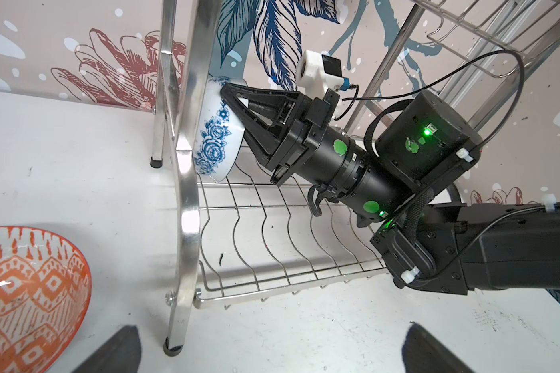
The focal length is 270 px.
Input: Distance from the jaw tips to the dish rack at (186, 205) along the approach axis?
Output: 0.080m
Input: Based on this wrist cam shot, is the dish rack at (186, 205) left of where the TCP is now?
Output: Yes
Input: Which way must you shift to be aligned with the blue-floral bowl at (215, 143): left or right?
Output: Left
